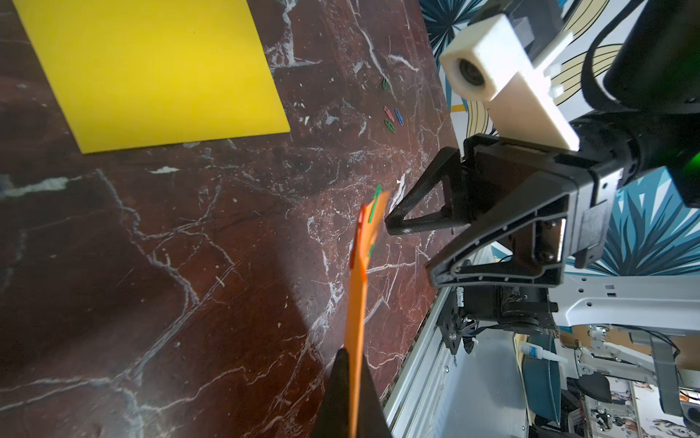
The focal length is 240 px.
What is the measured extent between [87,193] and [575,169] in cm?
26.3

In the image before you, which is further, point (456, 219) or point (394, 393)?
point (394, 393)

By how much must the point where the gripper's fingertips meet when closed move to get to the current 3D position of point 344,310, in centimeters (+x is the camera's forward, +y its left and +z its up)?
(16.9, 0.5, -4.3)

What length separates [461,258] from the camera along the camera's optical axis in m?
0.137

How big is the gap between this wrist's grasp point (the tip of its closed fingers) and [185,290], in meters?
0.127

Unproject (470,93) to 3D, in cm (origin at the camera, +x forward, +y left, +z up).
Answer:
(14.2, -7.0, 6.7)

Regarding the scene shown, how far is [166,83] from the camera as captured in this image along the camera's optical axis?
170mm

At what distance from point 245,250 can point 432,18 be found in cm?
69.6

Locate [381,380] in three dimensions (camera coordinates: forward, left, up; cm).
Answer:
(29.1, -3.8, -18.0)

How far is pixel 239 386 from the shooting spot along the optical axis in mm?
177

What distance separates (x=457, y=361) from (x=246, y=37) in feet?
1.748

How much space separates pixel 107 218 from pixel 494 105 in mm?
240

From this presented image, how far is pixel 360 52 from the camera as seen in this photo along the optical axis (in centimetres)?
35.9

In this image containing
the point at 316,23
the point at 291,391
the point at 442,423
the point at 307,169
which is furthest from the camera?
the point at 442,423

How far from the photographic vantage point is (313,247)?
0.803 feet

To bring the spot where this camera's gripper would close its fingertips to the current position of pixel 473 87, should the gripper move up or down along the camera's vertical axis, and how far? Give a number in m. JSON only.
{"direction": "up", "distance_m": 0.120}

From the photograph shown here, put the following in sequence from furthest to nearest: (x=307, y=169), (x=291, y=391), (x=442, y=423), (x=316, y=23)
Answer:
(x=442, y=423), (x=316, y=23), (x=307, y=169), (x=291, y=391)

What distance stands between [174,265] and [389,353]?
25.8 centimetres

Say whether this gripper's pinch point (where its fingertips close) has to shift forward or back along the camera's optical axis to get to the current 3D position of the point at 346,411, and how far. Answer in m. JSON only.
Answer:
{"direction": "back", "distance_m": 0.030}

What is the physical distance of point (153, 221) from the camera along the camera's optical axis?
154 millimetres

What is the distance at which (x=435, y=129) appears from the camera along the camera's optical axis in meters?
0.537

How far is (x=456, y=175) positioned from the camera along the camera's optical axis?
7.74 inches

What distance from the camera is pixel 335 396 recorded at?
0.070m

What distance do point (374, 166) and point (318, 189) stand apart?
4.45 inches

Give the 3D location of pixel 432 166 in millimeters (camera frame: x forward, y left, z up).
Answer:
(196, -66, 38)

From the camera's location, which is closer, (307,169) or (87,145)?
(87,145)
